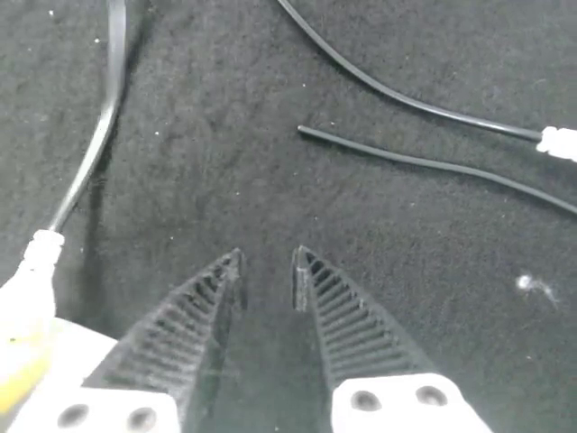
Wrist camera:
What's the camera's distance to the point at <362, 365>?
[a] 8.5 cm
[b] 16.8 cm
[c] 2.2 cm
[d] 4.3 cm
[a] 8.5 cm
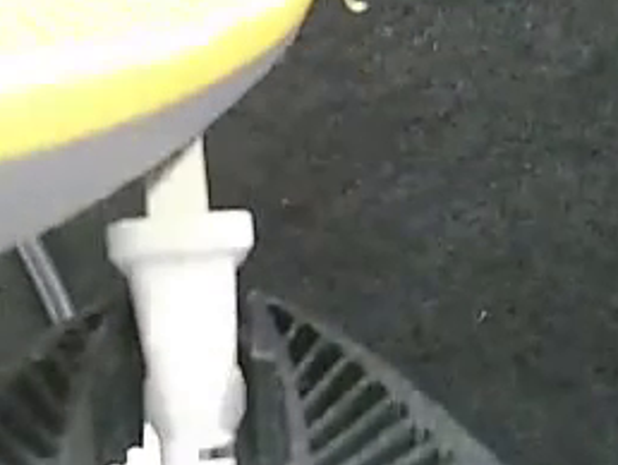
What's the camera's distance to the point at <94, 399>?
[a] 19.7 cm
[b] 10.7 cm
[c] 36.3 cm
[b] 10.7 cm
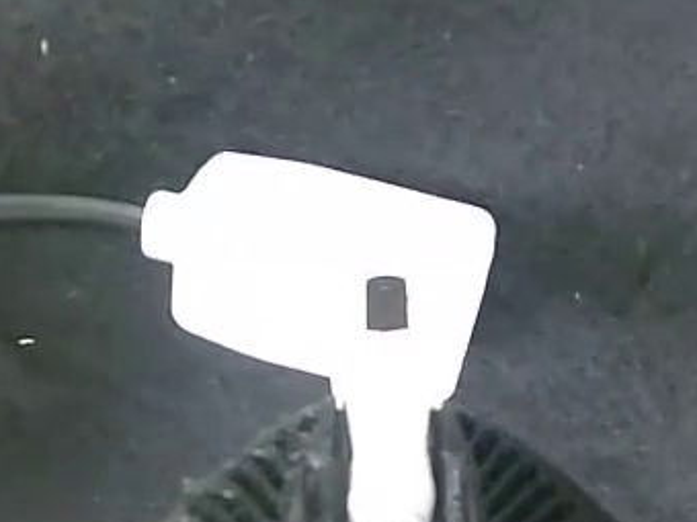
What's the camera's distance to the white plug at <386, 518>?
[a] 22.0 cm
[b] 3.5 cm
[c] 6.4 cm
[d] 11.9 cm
[d] 11.9 cm
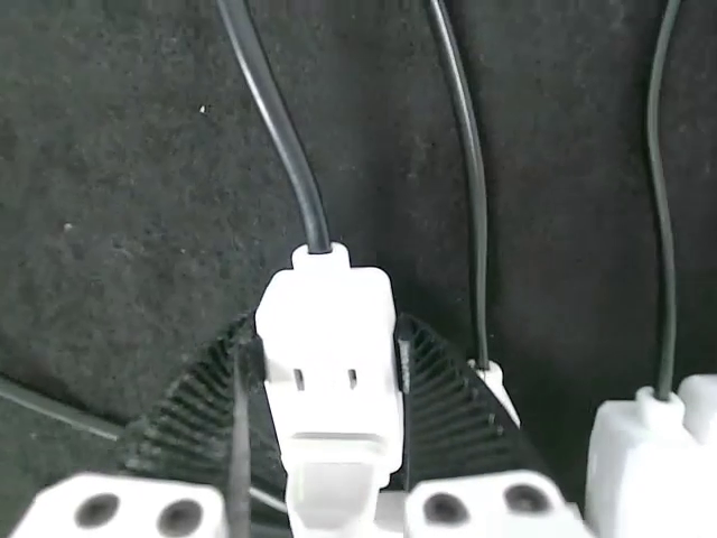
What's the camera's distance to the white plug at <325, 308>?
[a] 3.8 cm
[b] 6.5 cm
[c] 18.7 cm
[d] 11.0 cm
[d] 11.0 cm
